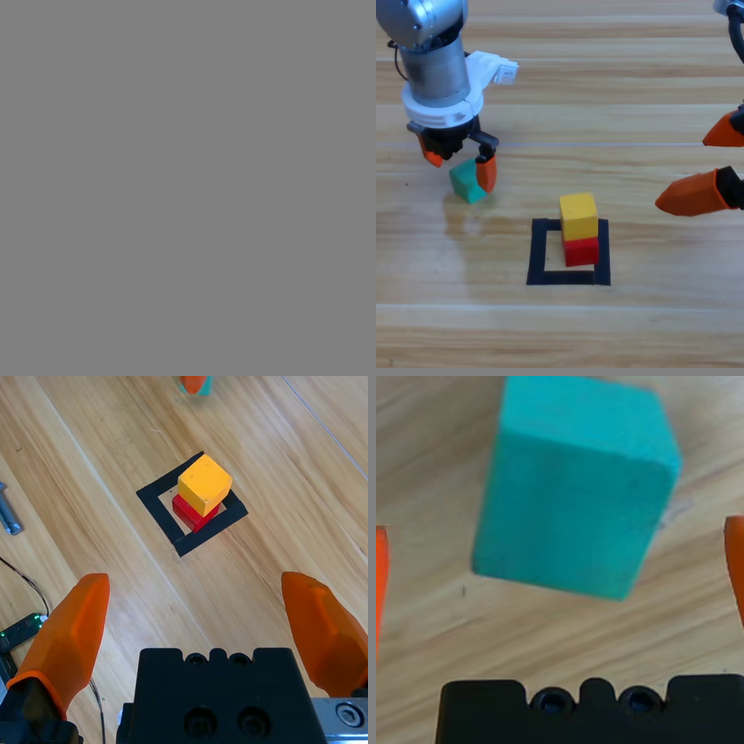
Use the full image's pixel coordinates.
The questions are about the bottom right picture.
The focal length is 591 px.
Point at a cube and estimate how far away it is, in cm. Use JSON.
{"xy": [575, 484], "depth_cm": 12.7}
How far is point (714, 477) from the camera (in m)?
0.171
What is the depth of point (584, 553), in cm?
13.7
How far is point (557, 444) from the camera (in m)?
0.122
